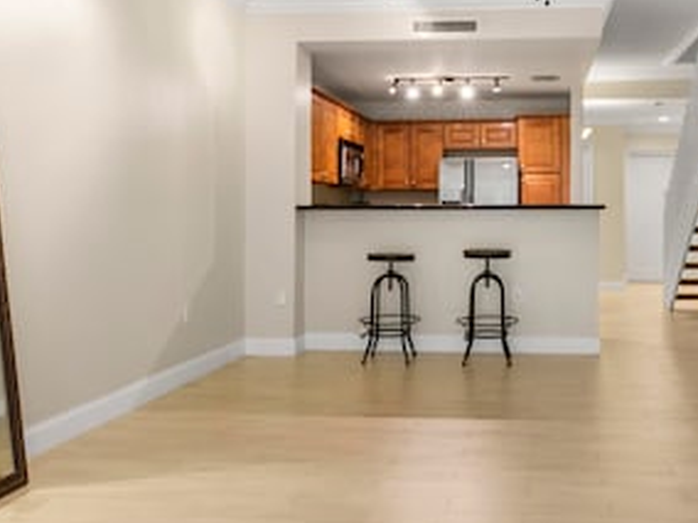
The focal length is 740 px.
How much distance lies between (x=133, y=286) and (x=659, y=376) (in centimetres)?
334

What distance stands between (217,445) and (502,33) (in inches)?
138

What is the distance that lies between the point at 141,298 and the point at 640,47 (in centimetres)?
518

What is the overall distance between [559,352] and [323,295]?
1.91 meters

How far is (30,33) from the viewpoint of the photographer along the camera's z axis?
344 centimetres

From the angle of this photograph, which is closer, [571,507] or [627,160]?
[571,507]

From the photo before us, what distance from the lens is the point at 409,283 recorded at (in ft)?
19.5

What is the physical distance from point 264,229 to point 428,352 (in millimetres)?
1586

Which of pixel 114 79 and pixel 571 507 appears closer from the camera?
pixel 571 507

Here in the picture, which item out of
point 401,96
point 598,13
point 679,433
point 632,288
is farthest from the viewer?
point 632,288

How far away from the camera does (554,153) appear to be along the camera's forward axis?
8.34 m

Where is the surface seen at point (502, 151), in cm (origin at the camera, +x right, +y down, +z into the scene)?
(186, -134, 859)

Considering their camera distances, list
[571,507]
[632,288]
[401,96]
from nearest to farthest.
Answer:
[571,507], [401,96], [632,288]

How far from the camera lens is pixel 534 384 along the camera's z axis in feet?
15.4

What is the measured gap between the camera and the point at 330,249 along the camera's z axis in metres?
6.00

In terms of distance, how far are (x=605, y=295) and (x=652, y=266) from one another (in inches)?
83.8

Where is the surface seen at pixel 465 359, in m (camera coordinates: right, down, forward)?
(0.87, 0.70, 5.39)

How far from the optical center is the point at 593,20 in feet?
16.8

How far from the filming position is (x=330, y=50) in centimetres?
591

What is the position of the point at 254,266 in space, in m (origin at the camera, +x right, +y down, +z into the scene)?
(-0.68, 0.01, 5.81)

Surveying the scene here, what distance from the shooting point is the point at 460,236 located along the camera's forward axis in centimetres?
580

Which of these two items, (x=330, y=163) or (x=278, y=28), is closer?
(x=278, y=28)

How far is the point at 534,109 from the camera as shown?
849 centimetres
